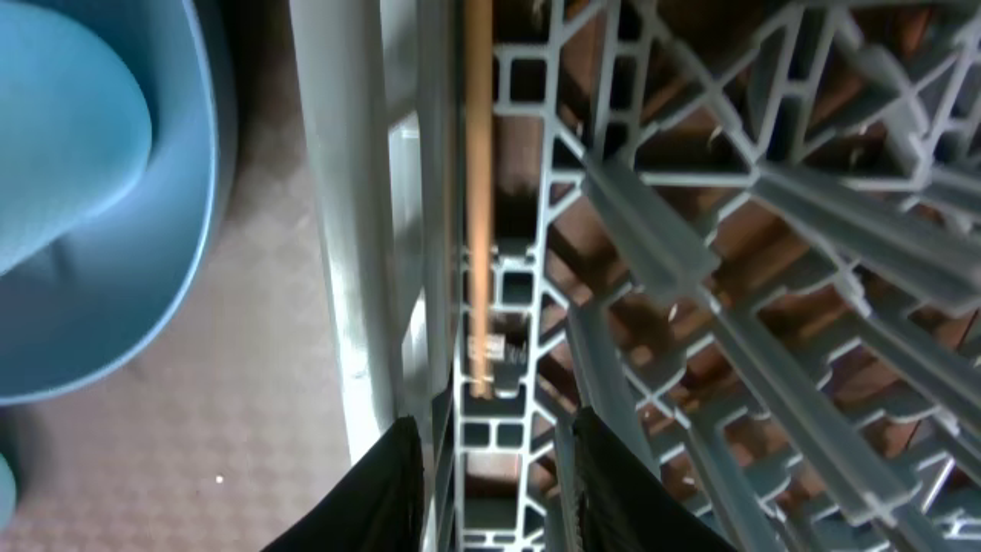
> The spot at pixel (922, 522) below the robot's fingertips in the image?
yes
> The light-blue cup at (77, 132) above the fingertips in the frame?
yes
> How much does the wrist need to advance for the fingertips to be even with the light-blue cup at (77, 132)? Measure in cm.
5.8 centimetres
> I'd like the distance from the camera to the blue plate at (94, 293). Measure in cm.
17.2 centimetres
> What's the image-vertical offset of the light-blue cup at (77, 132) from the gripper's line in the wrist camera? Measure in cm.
5.2 centimetres up
